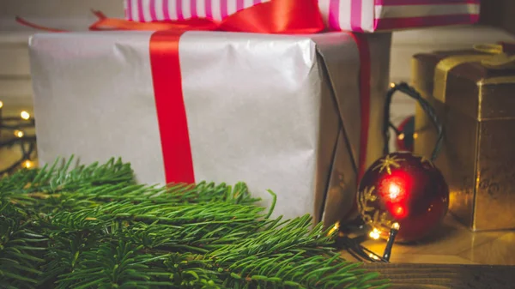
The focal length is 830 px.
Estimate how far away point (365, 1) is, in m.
0.558
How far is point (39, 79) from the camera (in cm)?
60.9
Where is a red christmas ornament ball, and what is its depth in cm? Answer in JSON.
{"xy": [403, 196], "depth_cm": 54.8}
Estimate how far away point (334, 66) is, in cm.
53.9
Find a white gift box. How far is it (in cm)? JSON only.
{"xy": [225, 109], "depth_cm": 55.5}
